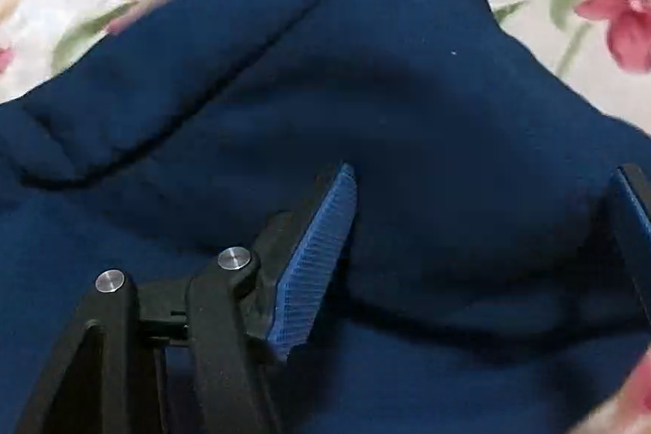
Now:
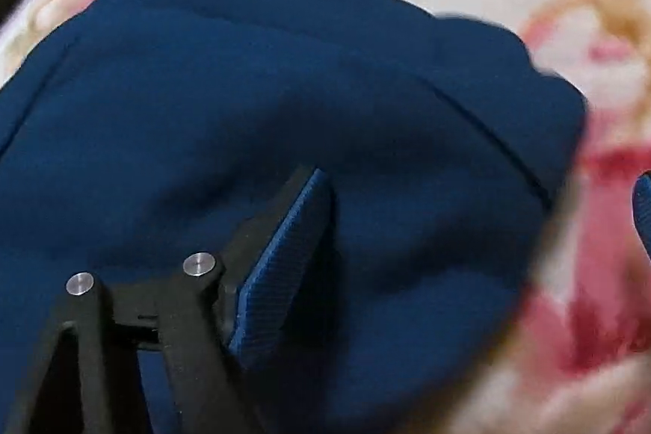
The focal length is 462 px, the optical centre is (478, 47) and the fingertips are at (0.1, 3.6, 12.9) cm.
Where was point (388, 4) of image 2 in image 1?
[565, 90]
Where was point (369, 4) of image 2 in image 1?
[548, 80]
